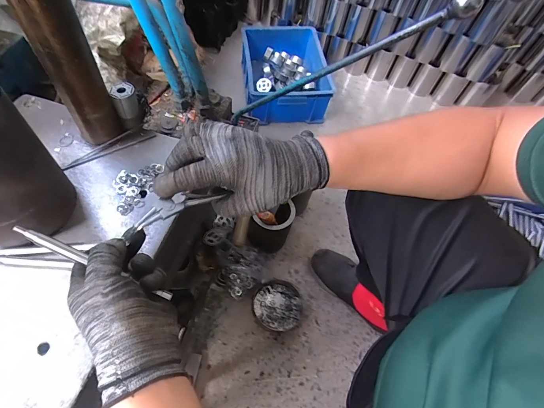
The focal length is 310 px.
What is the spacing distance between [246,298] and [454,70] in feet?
3.591

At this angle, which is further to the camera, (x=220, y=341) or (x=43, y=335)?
(x=220, y=341)

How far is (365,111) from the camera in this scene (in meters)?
1.253

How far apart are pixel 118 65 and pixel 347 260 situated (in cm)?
73.3

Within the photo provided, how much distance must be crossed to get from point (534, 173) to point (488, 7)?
0.977 meters

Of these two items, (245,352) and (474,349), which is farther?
(245,352)

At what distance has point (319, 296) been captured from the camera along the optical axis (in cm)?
85.6

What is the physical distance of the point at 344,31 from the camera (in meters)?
1.386

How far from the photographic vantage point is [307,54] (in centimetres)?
121.8

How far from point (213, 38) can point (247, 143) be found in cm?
128.4

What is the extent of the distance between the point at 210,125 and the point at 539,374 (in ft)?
1.123

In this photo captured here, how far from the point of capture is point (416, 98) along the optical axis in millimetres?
1325

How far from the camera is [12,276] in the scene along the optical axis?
36.2 centimetres

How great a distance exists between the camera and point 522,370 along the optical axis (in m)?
0.251

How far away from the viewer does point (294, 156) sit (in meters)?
0.339

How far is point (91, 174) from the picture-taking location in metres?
0.461

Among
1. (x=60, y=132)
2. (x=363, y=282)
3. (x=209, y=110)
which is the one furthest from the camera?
(x=363, y=282)

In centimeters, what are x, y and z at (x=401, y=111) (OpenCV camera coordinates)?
(53.1, -38.6, 137.3)

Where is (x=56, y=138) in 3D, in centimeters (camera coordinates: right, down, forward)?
(-36.0, -11.0, 48.9)

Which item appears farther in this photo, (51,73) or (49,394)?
(51,73)

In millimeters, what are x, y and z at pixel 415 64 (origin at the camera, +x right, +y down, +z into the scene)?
(538, -534, 1266)

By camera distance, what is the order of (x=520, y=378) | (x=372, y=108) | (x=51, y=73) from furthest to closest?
(x=372, y=108) > (x=51, y=73) > (x=520, y=378)

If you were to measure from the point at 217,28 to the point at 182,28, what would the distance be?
995 millimetres
